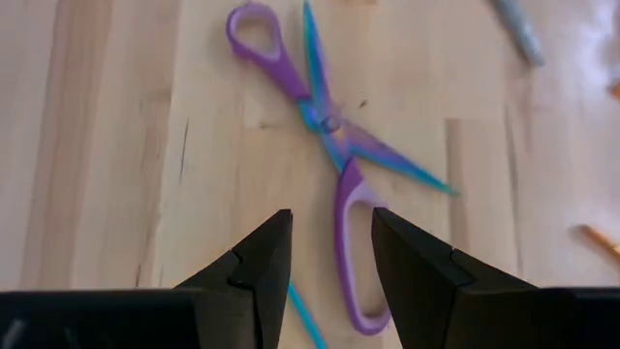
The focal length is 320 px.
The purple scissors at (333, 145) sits 9 cm from the gripper's fingertips.
